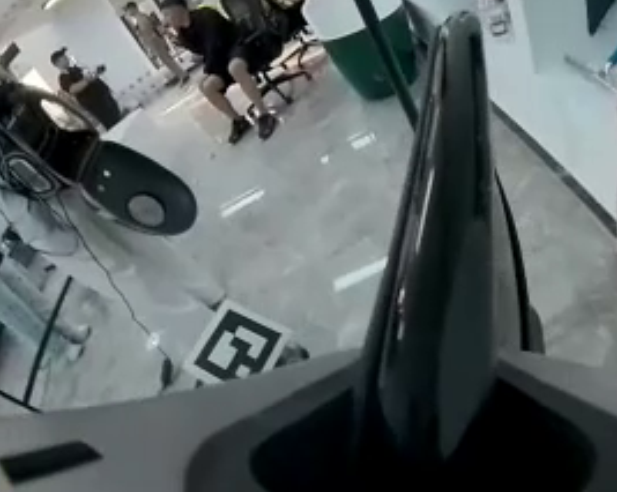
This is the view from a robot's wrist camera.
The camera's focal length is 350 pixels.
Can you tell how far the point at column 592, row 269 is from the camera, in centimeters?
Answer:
The point at column 592, row 269 has a depth from the camera of 84.9 centimeters.
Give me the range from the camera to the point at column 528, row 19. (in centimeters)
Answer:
The point at column 528, row 19 lies at roughly 72.4 centimeters from the camera.
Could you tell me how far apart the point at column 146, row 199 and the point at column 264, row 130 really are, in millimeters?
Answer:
The distance of the point at column 146, row 199 from the point at column 264, row 130 is about 1548 millimeters.
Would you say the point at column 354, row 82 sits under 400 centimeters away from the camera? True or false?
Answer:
True
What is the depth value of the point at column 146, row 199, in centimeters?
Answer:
The point at column 146, row 199 is at a depth of 136.6 centimeters.
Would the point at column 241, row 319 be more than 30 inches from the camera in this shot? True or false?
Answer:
False
